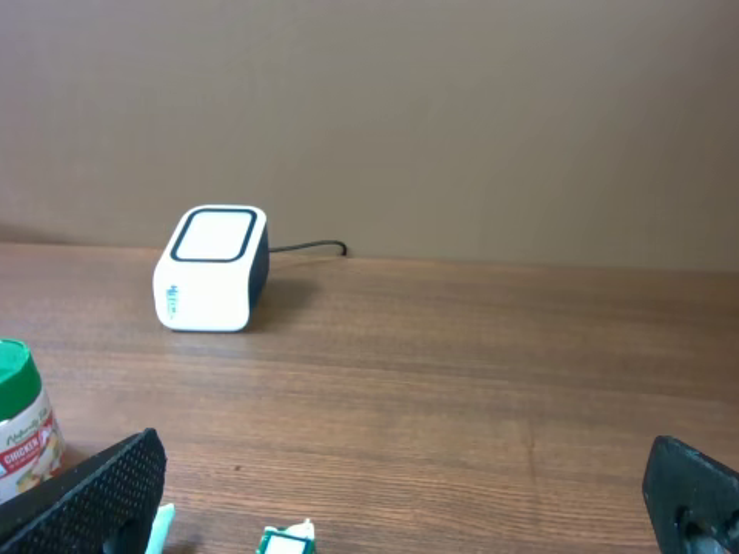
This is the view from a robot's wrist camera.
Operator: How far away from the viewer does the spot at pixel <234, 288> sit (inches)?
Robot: It's roughly 18.4 in from the lens.
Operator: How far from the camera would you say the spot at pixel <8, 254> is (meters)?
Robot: Roughly 0.667 m.
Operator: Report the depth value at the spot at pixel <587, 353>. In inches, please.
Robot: About 17.3 in from the camera.
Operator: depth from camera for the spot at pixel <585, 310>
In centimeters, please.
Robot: Maybe 51.0 cm.
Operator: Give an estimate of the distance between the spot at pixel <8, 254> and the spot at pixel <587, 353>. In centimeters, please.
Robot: About 70.3 cm, straight-line.
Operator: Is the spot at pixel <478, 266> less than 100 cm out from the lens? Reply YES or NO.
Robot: YES
